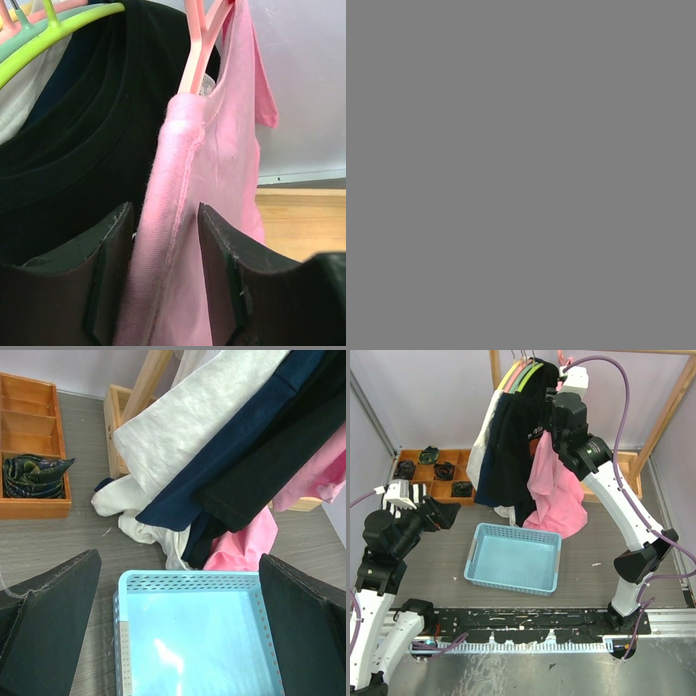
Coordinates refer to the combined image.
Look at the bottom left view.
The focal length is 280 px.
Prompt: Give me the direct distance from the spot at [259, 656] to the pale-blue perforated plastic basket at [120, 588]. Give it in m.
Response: They're about 0.298m apart.

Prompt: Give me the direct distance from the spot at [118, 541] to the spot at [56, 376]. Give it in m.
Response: They're about 0.365m apart.

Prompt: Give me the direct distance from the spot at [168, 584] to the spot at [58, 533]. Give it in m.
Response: They're about 0.188m apart.

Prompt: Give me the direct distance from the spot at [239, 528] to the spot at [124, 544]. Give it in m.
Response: They're about 0.238m apart.

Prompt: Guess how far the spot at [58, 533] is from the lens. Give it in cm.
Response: Estimated at 44.4cm.

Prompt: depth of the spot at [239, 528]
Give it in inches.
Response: That's 12.1in.

